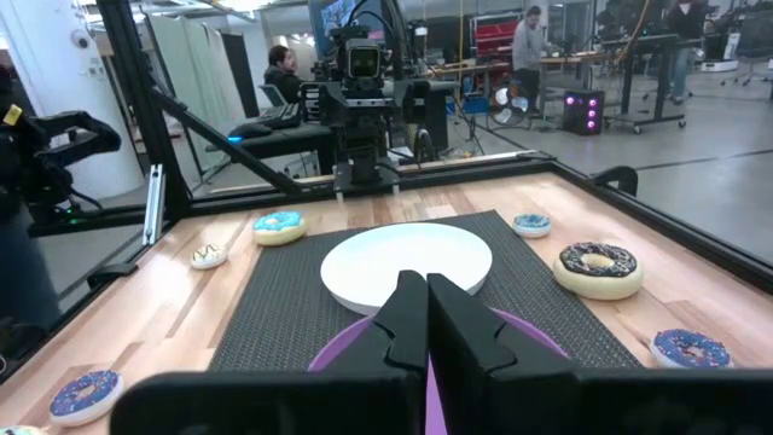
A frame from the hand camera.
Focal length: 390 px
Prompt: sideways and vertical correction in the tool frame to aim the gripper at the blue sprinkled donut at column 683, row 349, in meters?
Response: 0.213 to the right; 0.141 down

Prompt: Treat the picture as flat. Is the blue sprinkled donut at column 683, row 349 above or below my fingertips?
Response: below

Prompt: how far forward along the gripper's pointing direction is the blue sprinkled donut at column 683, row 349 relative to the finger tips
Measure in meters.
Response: 0.148

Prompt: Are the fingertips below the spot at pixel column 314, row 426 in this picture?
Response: no

